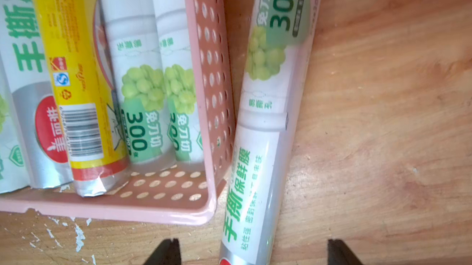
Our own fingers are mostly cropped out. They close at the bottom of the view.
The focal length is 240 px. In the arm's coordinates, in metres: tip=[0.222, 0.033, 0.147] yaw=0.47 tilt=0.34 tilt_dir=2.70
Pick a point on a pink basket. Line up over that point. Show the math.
Pink basket: at (172, 196)
Going straight down, the gripper lands at: (287, 160)
Error right in the picture ≈ -0.083 m
Error up in the picture ≈ -0.024 m
Picture right, in the arm's axes = (cos(yaw), sin(yaw)) = (cos(0.47), sin(0.47)) = (0.892, 0.453)
Picture up, in the arm's axes = (-sin(yaw), cos(yaw)) = (-0.453, 0.892)
Move = error right × picture right + error up × picture up = -0.083 × (0.892, 0.453) + (-0.024) × (-0.453, 0.892) = (-0.063, -0.059) m
New position = tip + move = (0.222, 0.033) + (-0.063, -0.059) = (0.159, -0.026) m
Length of the move = √((-0.063)² + (-0.059)²) = 0.086 m
Lined up before moving (within 0.02 m)? 0.086 ≥ 0.02, so no
